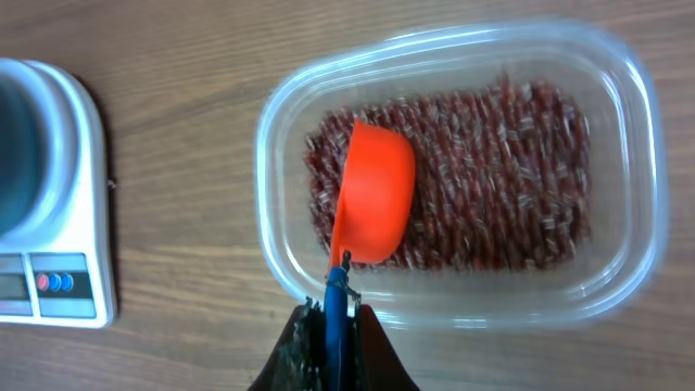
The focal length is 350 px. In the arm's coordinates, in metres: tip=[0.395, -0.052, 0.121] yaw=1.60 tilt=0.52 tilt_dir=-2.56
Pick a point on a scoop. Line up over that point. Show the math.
Scoop: pixel (375, 199)
Spot straight below the gripper: (344, 323)
Error right in the image ~ -0.002 m
Error up in the image ~ 0.033 m
Image right, in the arm's axes = (cos(yaw), sin(yaw)) = (cos(1.60), sin(1.60)) = (-0.029, 1.000)
Image up, in the arm's axes = (-sin(yaw), cos(yaw)) = (-1.000, -0.029)
Move = error right * image right + error up * image up = -0.002 * (-0.029, 1.000) + 0.033 * (-1.000, -0.029) = (-0.033, -0.003) m
Target = tip + move = (0.395, -0.052) + (-0.033, -0.003) = (0.362, -0.055) m
Length of the move = sqrt((-0.033)**2 + (-0.003)**2) = 0.033 m
Lined up to begin with (within 0.02 m)? 0.033 >= 0.02, so no
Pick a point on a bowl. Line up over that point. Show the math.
Bowl: pixel (445, 59)
Spot straight below the gripper: (344, 323)
Error right in the image ~ 0.024 m
Error up in the image ~ 0.116 m
Image right, in the arm's axes = (cos(yaw), sin(yaw)) = (cos(1.60), sin(1.60)) = (-0.029, 1.000)
Image up, in the arm's axes = (-sin(yaw), cos(yaw)) = (-1.000, -0.029)
Move = error right * image right + error up * image up = 0.024 * (-0.029, 1.000) + 0.116 * (-1.000, -0.029) = (-0.117, 0.021) m
Target = tip + move = (0.395, -0.052) + (-0.117, 0.021) = (0.278, -0.031) m
Length of the move = sqrt((-0.117)**2 + 0.021**2) = 0.119 m
Lined up to begin with (within 0.02 m)? 0.119 >= 0.02, so no
